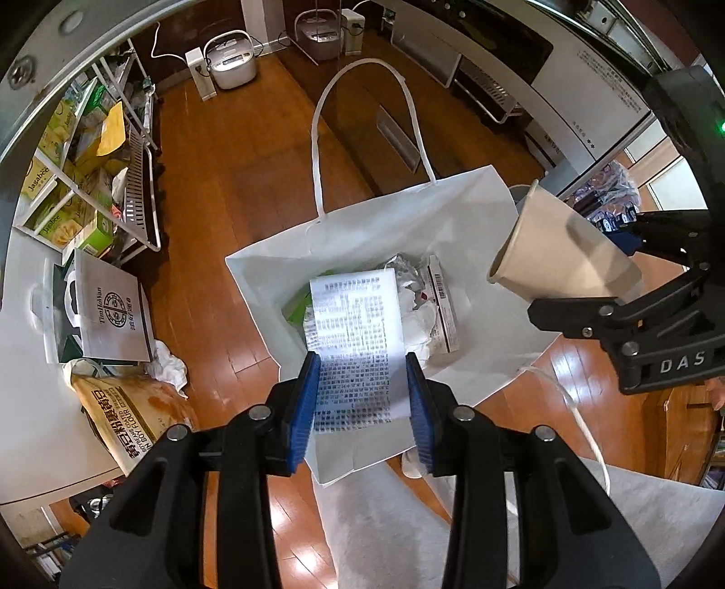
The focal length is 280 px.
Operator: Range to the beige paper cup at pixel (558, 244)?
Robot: roughly 10.8 cm
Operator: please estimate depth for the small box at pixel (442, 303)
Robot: roughly 38.1 cm
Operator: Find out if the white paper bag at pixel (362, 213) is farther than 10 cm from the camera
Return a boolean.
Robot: true
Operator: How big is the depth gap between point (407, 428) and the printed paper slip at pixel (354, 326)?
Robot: roughly 6.4 cm
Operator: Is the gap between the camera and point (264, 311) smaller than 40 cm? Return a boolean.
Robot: true
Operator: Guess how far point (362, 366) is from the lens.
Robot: roughly 11.4 cm
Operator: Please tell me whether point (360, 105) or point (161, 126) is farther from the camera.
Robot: point (161, 126)
